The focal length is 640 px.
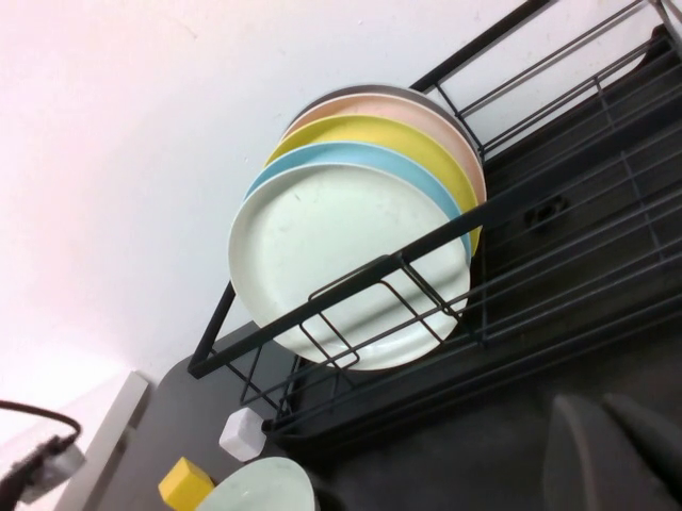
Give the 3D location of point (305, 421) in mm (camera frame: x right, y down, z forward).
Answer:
(-29, 131, 559)

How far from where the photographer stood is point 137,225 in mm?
803

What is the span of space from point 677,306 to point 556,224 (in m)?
0.148

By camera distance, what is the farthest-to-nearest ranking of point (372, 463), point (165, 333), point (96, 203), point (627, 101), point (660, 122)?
point (165, 333), point (96, 203), point (627, 101), point (372, 463), point (660, 122)

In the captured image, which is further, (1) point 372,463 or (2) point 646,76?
(2) point 646,76

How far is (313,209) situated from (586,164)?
0.198 meters

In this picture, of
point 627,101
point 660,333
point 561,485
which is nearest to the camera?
point 561,485

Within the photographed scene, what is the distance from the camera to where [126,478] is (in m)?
0.740

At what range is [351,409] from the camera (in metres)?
0.532

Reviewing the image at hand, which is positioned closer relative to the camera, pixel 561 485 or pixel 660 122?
pixel 561 485

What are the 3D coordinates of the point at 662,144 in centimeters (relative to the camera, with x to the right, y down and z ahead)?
(25.9, -10.0, 52.1)

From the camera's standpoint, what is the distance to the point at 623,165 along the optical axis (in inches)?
21.02

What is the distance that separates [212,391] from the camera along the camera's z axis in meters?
0.748

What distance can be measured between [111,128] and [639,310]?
56.3cm

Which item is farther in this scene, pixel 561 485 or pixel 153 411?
pixel 153 411

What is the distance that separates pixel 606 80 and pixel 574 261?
24.3cm

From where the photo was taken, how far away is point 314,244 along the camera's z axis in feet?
1.622

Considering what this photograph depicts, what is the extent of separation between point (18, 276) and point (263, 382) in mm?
424

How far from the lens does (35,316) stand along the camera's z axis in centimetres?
93.8

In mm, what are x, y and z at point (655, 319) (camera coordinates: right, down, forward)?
(201, 32, 413)

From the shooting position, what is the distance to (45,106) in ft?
2.319

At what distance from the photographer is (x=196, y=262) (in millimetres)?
833

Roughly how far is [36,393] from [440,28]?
854 mm
